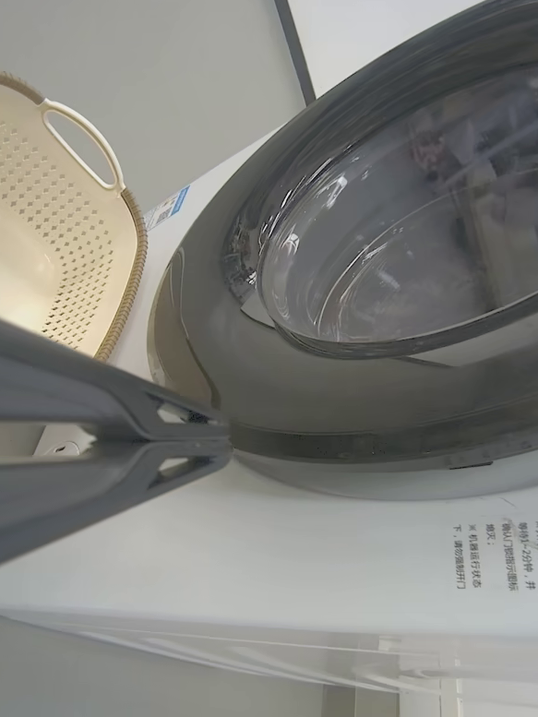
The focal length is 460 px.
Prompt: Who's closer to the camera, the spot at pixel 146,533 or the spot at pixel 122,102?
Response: spot at pixel 146,533

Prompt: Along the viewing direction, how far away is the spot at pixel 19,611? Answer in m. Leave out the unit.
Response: 0.34

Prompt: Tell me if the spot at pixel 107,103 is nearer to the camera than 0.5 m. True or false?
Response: False.

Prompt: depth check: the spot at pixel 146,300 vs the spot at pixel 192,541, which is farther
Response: spot at pixel 146,300

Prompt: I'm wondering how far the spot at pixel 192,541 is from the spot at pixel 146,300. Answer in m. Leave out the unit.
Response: 0.32

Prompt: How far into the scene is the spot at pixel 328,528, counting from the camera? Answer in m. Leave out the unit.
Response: 0.23

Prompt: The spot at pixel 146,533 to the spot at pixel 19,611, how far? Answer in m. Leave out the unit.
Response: 0.15

